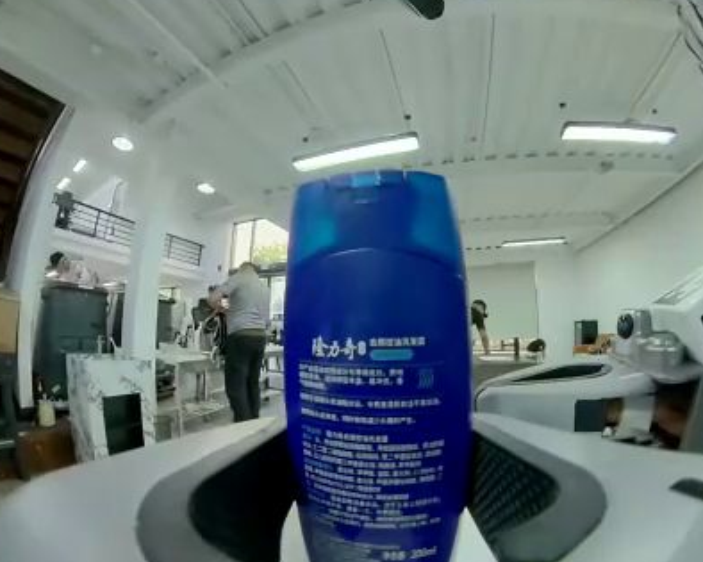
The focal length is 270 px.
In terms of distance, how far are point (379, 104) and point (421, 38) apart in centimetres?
69.6

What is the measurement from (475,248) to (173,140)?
520.9cm

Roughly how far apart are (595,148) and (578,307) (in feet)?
12.596

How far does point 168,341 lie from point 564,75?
421.3cm

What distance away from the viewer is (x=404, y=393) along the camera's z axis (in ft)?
0.244

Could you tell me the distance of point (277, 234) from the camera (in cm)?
612.4

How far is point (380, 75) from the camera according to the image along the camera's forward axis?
5.691ft

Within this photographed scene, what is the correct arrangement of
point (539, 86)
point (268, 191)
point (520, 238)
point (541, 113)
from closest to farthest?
point (539, 86) < point (541, 113) < point (268, 191) < point (520, 238)

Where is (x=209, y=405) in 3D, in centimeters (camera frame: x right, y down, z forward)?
(-141.2, 122.2, 236.8)

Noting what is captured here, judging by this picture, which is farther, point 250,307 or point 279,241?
point 279,241

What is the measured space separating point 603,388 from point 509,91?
2517 millimetres

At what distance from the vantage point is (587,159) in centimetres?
219.7

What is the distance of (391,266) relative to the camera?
0.076 meters

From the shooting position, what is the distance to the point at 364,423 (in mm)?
76

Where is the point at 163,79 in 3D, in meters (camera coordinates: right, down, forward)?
(-1.524, -1.594, 1.617)

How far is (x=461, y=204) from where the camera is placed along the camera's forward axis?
3793mm

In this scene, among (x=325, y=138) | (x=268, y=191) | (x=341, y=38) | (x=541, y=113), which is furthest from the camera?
(x=268, y=191)

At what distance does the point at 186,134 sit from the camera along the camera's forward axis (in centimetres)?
230.6

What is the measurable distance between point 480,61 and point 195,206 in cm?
707.9

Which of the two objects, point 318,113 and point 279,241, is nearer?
point 318,113

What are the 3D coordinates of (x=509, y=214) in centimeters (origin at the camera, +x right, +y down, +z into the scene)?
(264.8, -113.0, 402.4)

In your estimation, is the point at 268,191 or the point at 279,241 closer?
the point at 268,191

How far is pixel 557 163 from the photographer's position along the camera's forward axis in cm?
234.4
